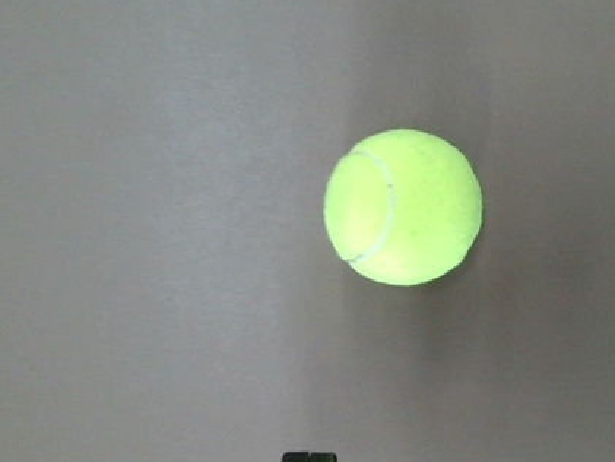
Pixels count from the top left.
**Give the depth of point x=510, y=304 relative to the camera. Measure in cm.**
26.9 cm.

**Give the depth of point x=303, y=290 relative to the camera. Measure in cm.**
27.7 cm.

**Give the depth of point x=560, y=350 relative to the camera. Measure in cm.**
26.9 cm.

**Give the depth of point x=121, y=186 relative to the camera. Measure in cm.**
28.1 cm.

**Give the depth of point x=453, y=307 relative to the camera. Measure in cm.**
27.1 cm.

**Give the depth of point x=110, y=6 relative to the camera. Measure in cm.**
27.5 cm.

